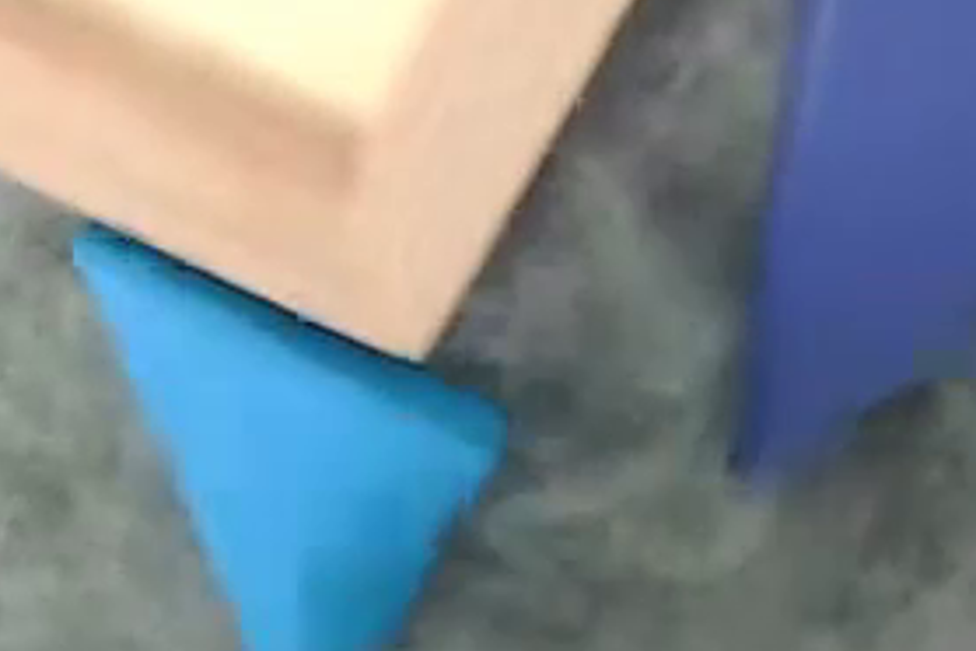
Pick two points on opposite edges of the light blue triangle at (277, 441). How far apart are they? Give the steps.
Physical span ≈ 2.3 cm
Opposite edges: (175, 485), (436, 374)
Span in pixels = sqrt((436 - 175)^2 + (485 - 374)^2) = 284 px
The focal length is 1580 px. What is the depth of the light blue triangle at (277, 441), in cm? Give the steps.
Distance from the camera = focal length * physical span / span in pixels = 1580 * 2.3 / 284 = 12.8 cm
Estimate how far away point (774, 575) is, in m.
0.134
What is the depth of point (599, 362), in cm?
12.5
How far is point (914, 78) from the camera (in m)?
0.107
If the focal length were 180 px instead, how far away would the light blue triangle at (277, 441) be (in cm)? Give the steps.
Distance from the camera = focal length * physical span / span in pixels = 180 * 2.3 / 284 = 1.5 cm
